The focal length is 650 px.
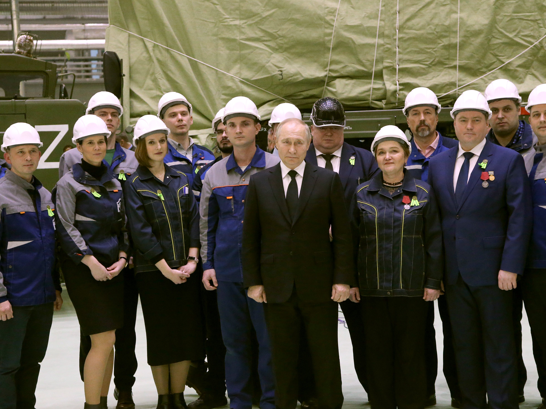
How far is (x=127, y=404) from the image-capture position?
416 cm

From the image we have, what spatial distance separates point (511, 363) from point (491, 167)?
42.5 inches

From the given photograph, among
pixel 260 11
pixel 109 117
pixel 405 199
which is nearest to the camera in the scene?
pixel 405 199

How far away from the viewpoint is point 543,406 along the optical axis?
3.76 m

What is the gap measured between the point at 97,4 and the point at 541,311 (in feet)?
45.8

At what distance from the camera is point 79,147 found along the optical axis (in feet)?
12.3

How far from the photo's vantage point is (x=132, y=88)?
6.57m

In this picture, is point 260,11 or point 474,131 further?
point 260,11

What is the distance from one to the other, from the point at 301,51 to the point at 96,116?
3.27 meters

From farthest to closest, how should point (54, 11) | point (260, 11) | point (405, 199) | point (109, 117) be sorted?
1. point (54, 11)
2. point (260, 11)
3. point (109, 117)
4. point (405, 199)

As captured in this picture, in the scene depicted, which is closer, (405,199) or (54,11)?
(405,199)

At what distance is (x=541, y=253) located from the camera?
11.6ft

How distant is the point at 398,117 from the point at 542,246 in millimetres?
3307

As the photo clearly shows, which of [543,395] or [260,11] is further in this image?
[260,11]

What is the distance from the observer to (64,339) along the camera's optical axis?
615cm

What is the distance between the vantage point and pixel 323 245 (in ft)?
11.4

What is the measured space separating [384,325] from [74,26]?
1362 cm

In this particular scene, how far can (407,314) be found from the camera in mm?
3558

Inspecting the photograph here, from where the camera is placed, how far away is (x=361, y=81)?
6.58 metres

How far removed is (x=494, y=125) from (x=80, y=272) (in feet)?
8.57

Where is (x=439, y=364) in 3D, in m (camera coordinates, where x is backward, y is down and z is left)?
(-5.28, 1.31, -1.36)

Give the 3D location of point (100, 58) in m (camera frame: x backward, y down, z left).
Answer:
(-15.10, -3.35, 3.96)

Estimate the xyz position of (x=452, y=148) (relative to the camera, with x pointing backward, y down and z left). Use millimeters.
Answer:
(-3793, -327, -1054)
